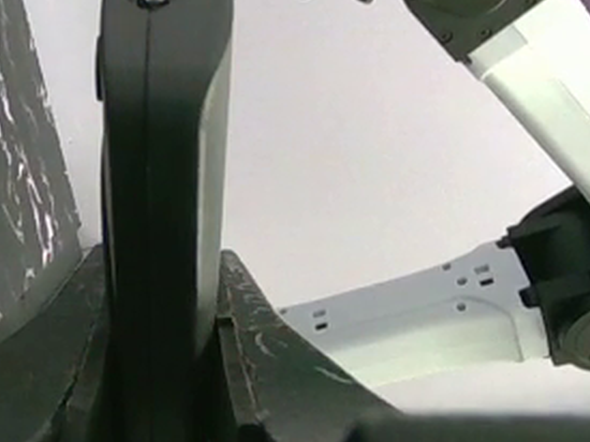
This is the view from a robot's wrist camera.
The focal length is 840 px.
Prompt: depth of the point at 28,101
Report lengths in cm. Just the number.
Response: 70

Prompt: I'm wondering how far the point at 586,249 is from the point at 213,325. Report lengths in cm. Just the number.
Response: 44

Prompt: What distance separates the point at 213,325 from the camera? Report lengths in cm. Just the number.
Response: 11

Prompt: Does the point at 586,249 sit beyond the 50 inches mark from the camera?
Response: no

